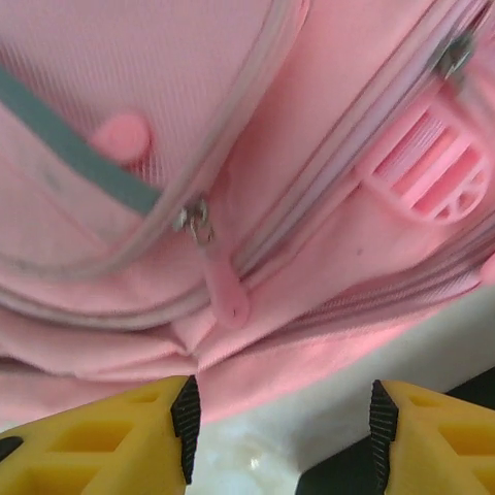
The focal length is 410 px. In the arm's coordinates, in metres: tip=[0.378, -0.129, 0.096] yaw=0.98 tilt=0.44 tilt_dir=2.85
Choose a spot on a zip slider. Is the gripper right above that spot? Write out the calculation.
Zip slider: at (230, 303)
Going straight down, the gripper lands at: (304, 344)
Error right in the picture: about -0.024 m
Error up in the picture: about 0.015 m
Picture right, in the arm's axes = (cos(yaw), sin(yaw)) = (cos(0.98), sin(0.98)) = (0.557, 0.830)
Picture up, in the arm's axes = (-sin(yaw), cos(yaw)) = (-0.830, 0.557)
Move = error right * picture right + error up * picture up = -0.024 * (0.557, 0.830) + 0.015 * (-0.830, 0.557) = (-0.026, -0.012) m
Goal = tip + move = (0.378, -0.129) + (-0.026, -0.012) = (0.352, -0.141) m
Distance to move = sqrt((-0.026)^2 + (-0.012)^2) = 0.029 m
Lined up (within 0.02 m)? 0.029 >= 0.02, so no
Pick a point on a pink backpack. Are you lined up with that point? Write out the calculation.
Pink backpack: at (230, 193)
Going straight down, the gripper lands at: (304, 344)
Error right in the picture: about -0.024 m
Error up in the picture: about 0.052 m
Picture right, in the arm's axes = (cos(yaw), sin(yaw)) = (cos(0.98), sin(0.98)) = (0.557, 0.830)
Picture up, in the arm's axes = (-sin(yaw), cos(yaw)) = (-0.830, 0.557)
Move = error right * picture right + error up * picture up = -0.024 * (0.557, 0.830) + 0.052 * (-0.830, 0.557) = (-0.057, 0.009) m
Goal = tip + move = (0.378, -0.129) + (-0.057, 0.009) = (0.321, -0.120) m
Distance to move = sqrt((-0.057)^2 + 0.009^2) = 0.058 m
Lined up (within 0.02 m)? 0.058 >= 0.02, so no
